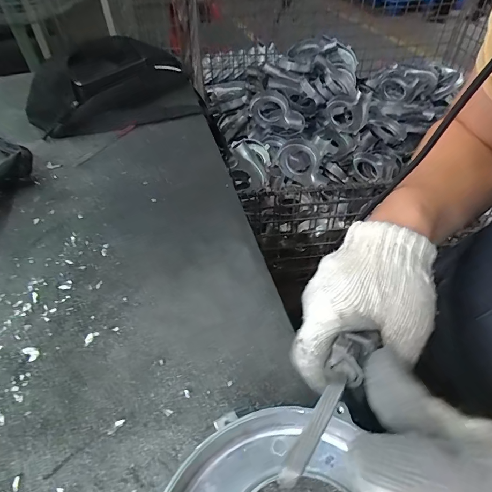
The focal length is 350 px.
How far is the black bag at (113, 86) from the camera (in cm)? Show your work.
Opposite edges: (25, 106), (187, 76)
Real span ≈ 27.7 cm
Apparent span = √((187 - 25)² + (106 - 76)²) = 165 px
Distance from the camera = focal length × real span / apparent span = 350 × 27.7 / 165 = 58.8 cm
